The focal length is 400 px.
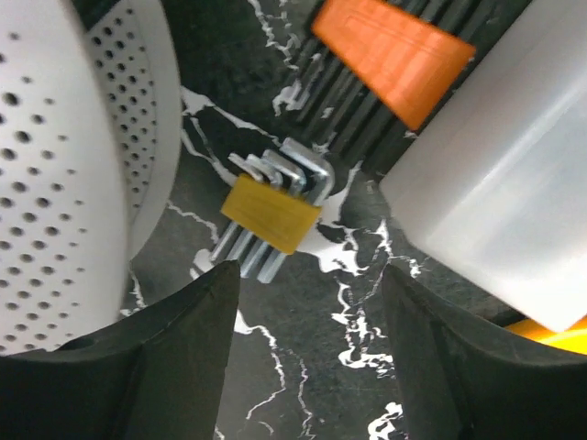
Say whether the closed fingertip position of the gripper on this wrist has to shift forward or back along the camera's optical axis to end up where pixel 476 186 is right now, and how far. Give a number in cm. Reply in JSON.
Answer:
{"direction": "back", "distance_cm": 3.9}

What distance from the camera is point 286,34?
0.125m

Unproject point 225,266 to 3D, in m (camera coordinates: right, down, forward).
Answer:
(-0.023, 0.016, 0.135)

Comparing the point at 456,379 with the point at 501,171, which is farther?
the point at 501,171

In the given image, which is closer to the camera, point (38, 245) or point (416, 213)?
point (38, 245)

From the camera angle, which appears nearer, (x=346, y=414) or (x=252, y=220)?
(x=252, y=220)

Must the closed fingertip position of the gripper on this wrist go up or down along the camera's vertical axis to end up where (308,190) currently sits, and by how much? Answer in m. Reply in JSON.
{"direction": "up", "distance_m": 0.031}

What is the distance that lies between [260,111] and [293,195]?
0.032m

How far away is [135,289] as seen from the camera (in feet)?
0.567

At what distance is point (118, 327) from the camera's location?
0.086 meters

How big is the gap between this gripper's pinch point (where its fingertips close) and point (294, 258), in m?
0.022

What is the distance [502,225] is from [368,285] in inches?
2.94

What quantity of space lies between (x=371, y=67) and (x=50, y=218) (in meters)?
0.096

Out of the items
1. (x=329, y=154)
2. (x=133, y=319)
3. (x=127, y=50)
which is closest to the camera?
(x=133, y=319)

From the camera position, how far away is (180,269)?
169 mm

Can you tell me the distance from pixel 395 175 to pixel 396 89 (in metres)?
0.031

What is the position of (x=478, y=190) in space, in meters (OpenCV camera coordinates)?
(0.053, -0.009, 0.111)

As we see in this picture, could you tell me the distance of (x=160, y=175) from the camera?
0.141 metres

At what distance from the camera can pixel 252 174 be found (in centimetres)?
14.7

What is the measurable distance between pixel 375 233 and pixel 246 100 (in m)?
0.075

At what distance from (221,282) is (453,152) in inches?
3.18

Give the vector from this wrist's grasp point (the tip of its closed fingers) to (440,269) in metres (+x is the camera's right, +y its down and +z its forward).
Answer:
(0.062, 0.003, 0.030)

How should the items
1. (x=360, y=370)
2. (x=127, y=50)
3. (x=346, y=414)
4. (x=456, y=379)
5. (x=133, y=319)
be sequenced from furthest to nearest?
(x=346, y=414)
(x=360, y=370)
(x=127, y=50)
(x=133, y=319)
(x=456, y=379)

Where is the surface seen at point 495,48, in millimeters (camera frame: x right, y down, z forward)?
(67, -57, 127)

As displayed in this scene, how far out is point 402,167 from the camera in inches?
5.58

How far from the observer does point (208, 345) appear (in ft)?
0.346

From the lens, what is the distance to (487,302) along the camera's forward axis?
19.2cm
